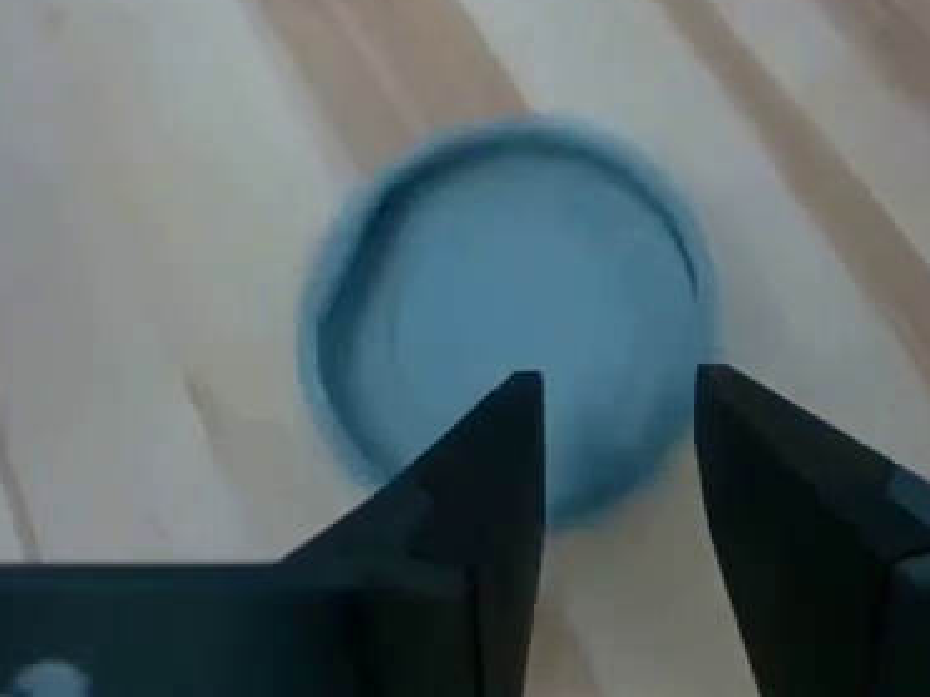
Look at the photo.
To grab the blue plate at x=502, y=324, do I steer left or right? left
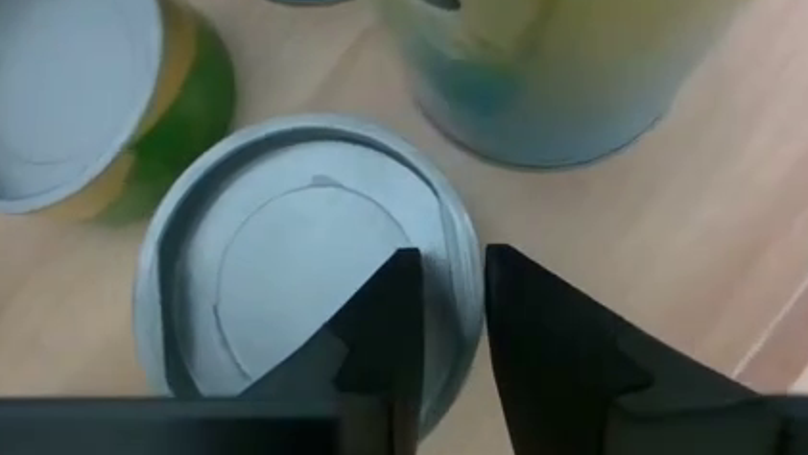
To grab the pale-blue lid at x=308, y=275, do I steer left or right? left
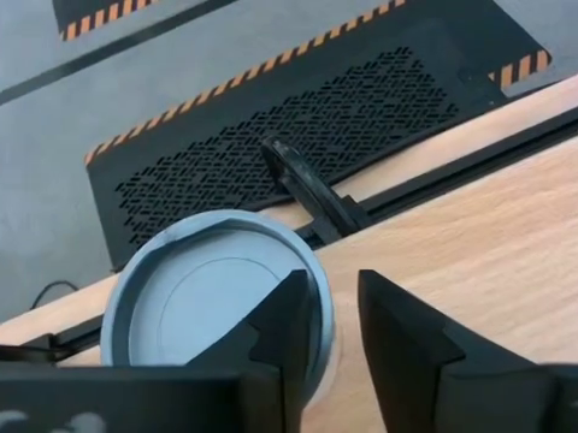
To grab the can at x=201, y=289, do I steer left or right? left
